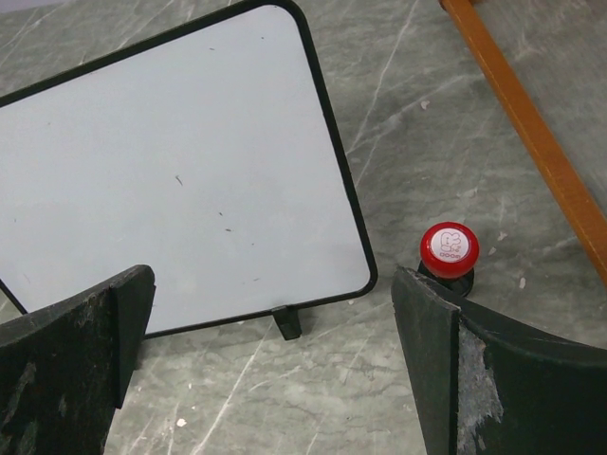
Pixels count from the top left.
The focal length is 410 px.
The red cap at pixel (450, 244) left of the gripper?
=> no
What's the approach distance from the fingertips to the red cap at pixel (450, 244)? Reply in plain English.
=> Projected onto the approach axis, the distance from the fingertips to the red cap at pixel (450, 244) comes to 7.6 centimetres.
